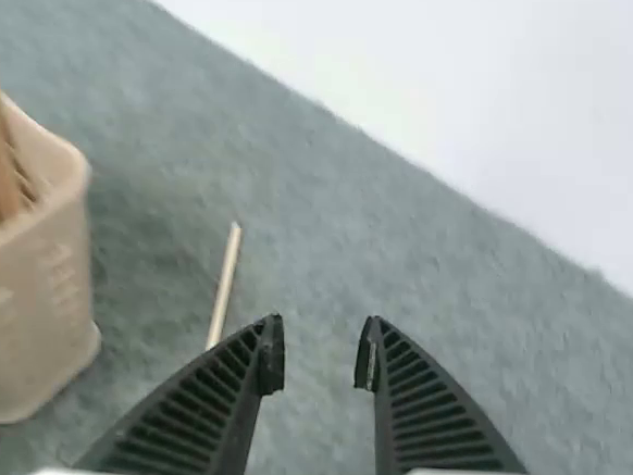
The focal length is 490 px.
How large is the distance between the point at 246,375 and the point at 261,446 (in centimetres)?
21.1

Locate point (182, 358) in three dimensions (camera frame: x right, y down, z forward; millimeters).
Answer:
(-86, 77, 315)

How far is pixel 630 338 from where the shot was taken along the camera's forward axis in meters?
0.434

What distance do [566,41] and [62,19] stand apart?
43.4 centimetres

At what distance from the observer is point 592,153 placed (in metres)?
0.440

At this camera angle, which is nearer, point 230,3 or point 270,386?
point 270,386

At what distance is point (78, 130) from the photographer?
0.387m

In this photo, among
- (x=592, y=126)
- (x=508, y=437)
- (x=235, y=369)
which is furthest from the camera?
(x=592, y=126)

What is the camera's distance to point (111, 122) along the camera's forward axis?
400 millimetres

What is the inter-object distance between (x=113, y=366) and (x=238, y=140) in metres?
0.218

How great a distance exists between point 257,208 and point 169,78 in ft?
0.493

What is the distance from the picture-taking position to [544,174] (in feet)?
1.551

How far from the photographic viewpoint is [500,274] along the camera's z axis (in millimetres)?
447

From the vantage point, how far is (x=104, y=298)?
1.052ft

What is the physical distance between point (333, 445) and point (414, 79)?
0.333 metres

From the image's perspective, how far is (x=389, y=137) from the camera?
50.3cm

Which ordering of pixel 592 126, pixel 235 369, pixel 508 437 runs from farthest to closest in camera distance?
1. pixel 592 126
2. pixel 508 437
3. pixel 235 369

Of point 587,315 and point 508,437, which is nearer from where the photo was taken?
point 508,437

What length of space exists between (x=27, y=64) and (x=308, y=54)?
24.7 cm

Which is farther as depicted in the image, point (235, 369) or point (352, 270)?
point (352, 270)

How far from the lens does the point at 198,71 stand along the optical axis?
0.462 m

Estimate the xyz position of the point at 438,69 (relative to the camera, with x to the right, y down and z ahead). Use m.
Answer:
(0.112, -0.155, 0.453)

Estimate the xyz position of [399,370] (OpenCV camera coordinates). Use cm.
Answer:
(1.8, 2.9, 10.7)
